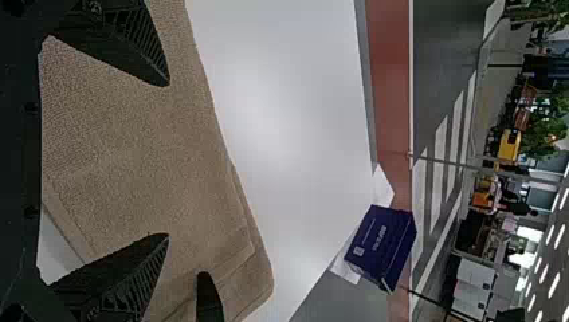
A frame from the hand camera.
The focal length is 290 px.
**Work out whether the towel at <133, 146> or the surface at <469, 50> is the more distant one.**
The surface at <469, 50>.

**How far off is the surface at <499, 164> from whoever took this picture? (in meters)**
7.953 m.

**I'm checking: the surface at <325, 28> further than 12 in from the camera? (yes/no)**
Yes.

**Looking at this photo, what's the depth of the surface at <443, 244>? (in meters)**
6.584 m.

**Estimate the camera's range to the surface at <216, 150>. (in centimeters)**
33.8 cm.

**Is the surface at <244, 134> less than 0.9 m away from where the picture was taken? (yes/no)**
Yes.

